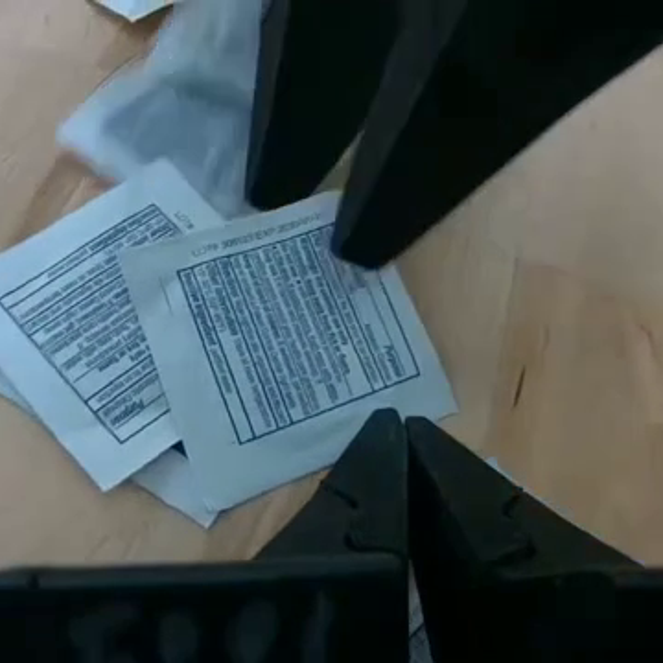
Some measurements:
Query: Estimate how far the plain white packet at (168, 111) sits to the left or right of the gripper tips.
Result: It comes to 4.9 cm to the left.
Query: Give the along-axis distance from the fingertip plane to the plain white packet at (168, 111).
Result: Around 3.4 cm forward.
